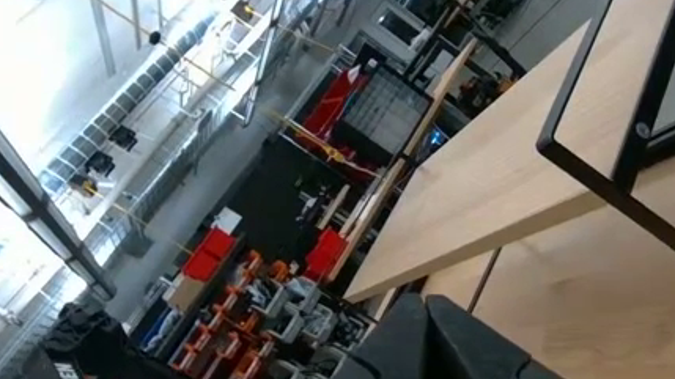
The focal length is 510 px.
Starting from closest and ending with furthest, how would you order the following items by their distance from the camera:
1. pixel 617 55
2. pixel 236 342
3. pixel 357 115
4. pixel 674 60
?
1. pixel 674 60
2. pixel 617 55
3. pixel 236 342
4. pixel 357 115

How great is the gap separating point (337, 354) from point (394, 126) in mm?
1170

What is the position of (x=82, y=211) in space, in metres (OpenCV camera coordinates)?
(-1.718, 0.156, 3.567)

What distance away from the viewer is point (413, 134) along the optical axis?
8.506 feet

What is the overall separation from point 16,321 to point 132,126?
1.53 meters

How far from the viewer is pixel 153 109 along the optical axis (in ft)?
12.40

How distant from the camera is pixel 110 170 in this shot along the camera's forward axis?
11.925 ft

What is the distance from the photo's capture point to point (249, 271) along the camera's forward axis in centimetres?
229.4

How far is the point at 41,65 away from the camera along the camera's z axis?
9.692ft

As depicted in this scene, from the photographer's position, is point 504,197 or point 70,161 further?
point 70,161

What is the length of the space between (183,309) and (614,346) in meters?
2.09

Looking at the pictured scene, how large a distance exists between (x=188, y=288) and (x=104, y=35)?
6.273ft

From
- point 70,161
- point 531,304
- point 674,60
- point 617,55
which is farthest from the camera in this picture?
point 70,161

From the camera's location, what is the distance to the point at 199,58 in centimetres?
390.3

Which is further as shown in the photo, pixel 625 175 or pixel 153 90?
pixel 153 90

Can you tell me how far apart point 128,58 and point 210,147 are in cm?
79.7

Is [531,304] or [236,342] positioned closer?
[531,304]

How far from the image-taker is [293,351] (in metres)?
2.26

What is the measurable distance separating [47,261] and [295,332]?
87.57 inches

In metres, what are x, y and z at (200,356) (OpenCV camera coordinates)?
(-0.589, 0.724, 2.204)

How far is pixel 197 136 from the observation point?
3879mm

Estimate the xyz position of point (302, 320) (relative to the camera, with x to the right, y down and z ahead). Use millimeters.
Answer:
(-149, 576, 2230)

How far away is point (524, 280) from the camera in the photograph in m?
0.55
